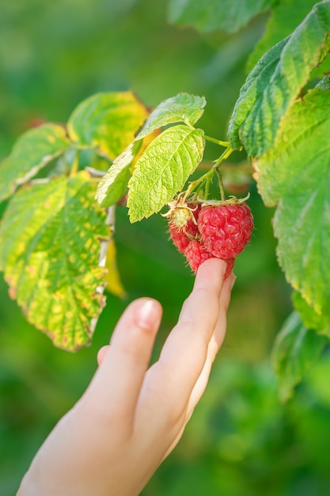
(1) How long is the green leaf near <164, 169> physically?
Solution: The estimate for the length of the green leaf near <164, 169> is 0.04 meters.
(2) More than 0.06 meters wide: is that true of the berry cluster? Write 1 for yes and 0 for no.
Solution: 0
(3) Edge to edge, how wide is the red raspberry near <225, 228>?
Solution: Side to side, the width of the red raspberry near <225, 228> is about 0.02 meters.
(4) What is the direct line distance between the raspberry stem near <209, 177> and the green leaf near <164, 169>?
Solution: The Euclidean distance from the raspberry stem near <209, 177> to the green leaf near <164, 169> measures 0.02 meters.
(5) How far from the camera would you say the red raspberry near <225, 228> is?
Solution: The red raspberry near <225, 228> appears at a camera distance of 0.35 meters.
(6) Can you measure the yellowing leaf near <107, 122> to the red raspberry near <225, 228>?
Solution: The red raspberry near <225, 228> lies at a distance from the yellowing leaf near <107, 122> of about 0.13 meters.
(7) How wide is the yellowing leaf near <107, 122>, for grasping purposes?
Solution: The yellowing leaf near <107, 122> is roughly 0.03 meters across.
